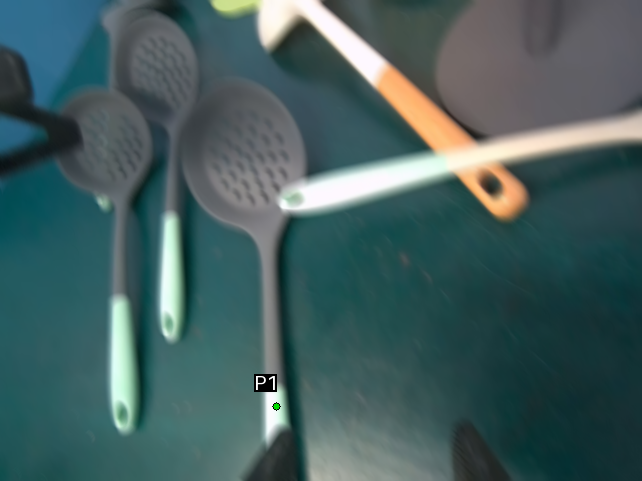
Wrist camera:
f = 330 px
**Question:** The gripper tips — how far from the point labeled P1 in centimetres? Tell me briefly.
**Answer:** About 12.9cm from the point labeled P1.

